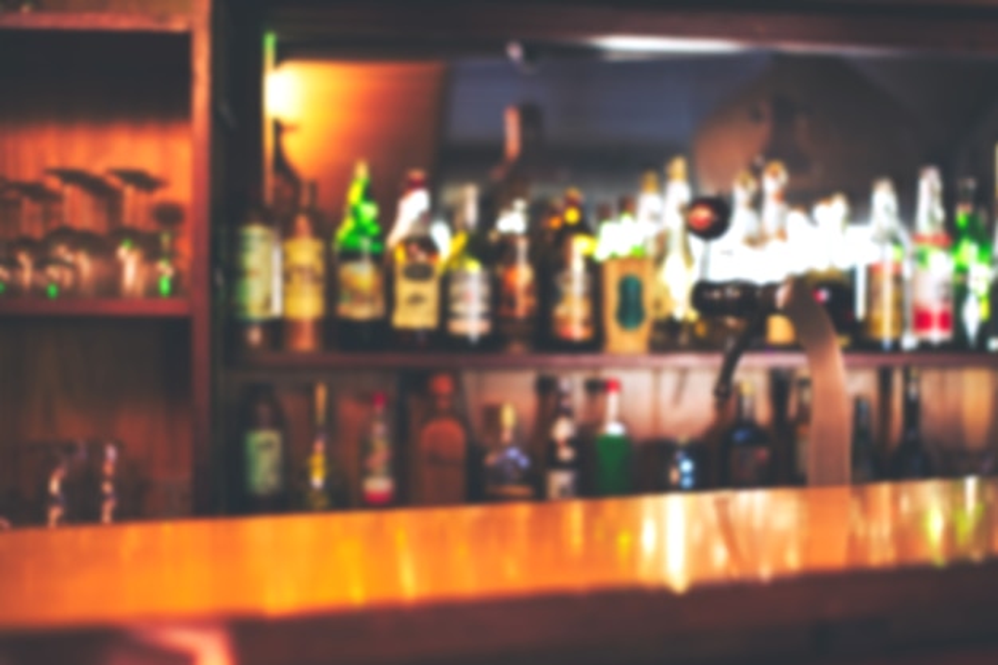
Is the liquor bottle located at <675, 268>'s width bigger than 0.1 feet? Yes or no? yes
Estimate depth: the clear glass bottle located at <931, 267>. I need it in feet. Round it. about 8 feet
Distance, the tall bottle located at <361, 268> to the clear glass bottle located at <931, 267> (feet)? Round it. about 3 feet
